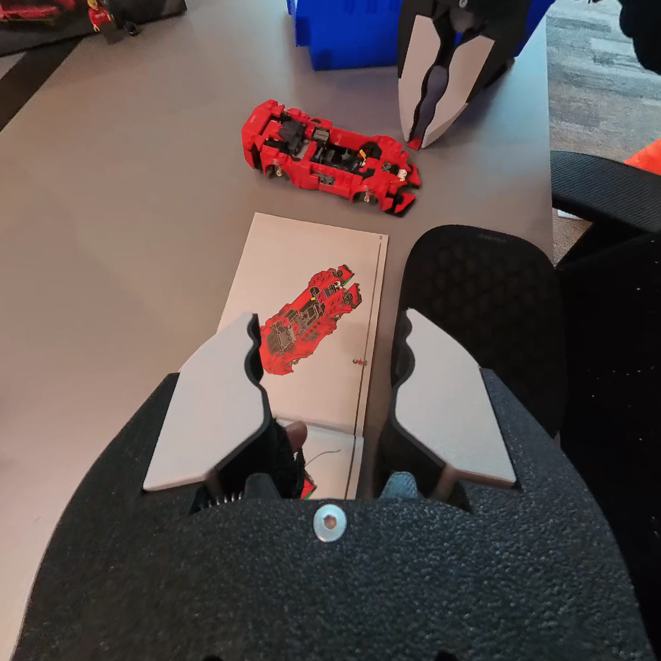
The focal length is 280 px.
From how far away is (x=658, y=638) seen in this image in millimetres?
142

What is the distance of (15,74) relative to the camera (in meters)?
0.314

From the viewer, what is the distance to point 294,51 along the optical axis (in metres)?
0.346

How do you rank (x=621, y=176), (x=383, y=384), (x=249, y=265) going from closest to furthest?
(x=383, y=384) → (x=249, y=265) → (x=621, y=176)

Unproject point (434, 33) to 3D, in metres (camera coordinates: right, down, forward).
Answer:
(0.084, -0.240, 0.224)

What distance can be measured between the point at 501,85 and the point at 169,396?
479mm

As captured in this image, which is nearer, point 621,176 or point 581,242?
point 621,176

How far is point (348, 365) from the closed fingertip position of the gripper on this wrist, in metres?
0.083

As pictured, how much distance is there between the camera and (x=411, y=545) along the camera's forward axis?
0.047 m

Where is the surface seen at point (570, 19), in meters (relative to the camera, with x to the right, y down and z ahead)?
(1.407, -1.823, 1.625)

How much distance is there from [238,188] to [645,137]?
2070 millimetres

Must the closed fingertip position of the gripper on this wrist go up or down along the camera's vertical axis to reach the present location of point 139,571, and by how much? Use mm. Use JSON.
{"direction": "down", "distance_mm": 47}

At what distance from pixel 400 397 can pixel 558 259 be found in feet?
4.508

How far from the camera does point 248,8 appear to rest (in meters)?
0.373

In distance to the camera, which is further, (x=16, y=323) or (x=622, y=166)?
(x=622, y=166)

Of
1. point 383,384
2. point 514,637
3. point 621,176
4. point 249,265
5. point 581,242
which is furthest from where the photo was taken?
point 581,242

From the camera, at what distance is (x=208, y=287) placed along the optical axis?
0.773 feet

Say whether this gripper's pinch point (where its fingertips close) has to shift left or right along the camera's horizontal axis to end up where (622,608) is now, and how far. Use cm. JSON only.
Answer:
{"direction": "right", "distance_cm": 4.5}

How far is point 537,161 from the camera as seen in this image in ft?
0.972

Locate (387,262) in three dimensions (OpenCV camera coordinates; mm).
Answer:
(51, -62, 251)

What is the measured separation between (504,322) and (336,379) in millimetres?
136

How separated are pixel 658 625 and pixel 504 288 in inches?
8.06

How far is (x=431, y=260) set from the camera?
0.231m

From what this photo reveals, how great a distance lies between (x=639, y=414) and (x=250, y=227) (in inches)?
12.69

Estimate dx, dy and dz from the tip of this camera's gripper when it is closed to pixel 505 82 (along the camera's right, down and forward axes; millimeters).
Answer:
(214, -294, 195)

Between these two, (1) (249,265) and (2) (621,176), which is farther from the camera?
(2) (621,176)

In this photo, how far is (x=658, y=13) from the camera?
0.235 meters
